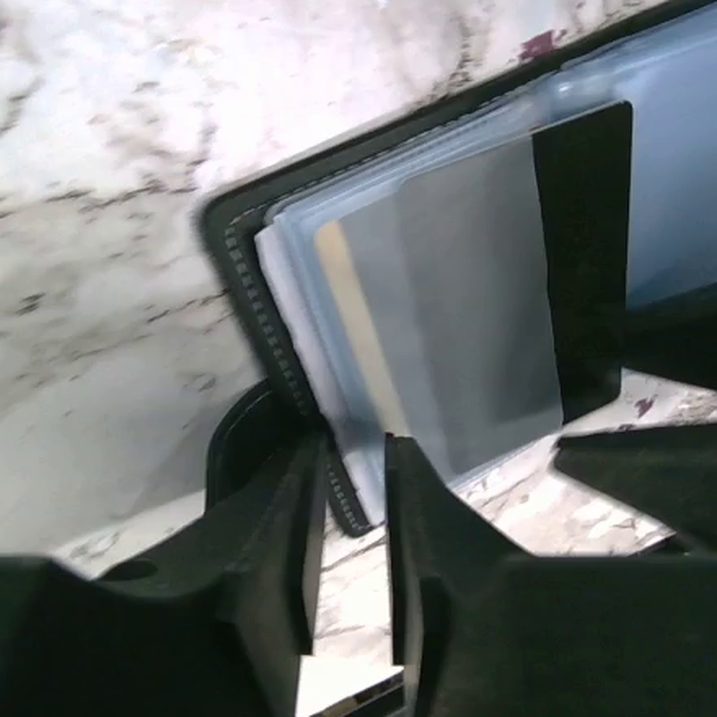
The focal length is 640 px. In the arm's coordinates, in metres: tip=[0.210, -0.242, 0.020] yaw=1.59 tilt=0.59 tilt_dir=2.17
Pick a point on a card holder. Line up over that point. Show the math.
Card holder: pixel (704, 152)
Spot straight below the gripper: (346, 439)
Gap right in the picture: about 0.094 m
Gap up in the picture: about 0.058 m
Picture right, in the arm's axes = (cos(yaw), sin(yaw)) = (cos(1.59), sin(1.59)) = (-0.019, 1.000)
Picture up, in the arm's axes = (-sin(yaw), cos(yaw)) = (-1.000, -0.019)
Move = gap right * picture right + gap up * picture up = 0.094 * (-0.019, 1.000) + 0.058 * (-1.000, -0.019) = (-0.060, 0.093) m
Target = tip + move = (0.210, -0.242) + (-0.060, 0.093) = (0.150, -0.149) m
Distance to move = sqrt((-0.060)^2 + 0.093^2) = 0.111 m
Lined up already (within 0.02 m)? 0.111 >= 0.02, so no
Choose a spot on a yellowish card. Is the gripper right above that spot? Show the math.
Yellowish card: pixel (341, 295)
Spot straight below the gripper: (346, 439)
Gap right in the picture: about 0.000 m
Gap up in the picture: about 0.039 m
Picture right, in the arm's axes = (cos(yaw), sin(yaw)) = (cos(1.59), sin(1.59)) = (-0.019, 1.000)
Picture up, in the arm's axes = (-sin(yaw), cos(yaw)) = (-1.000, -0.019)
Move = gap right * picture right + gap up * picture up = 0.000 * (-0.019, 1.000) + 0.039 * (-1.000, -0.019) = (-0.039, -0.001) m
Target = tip + move = (0.210, -0.242) + (-0.039, -0.001) = (0.171, -0.243) m
Distance to move = sqrt((-0.039)^2 + (-0.001)^2) = 0.039 m
Lined up (within 0.02 m)? 0.039 >= 0.02, so no
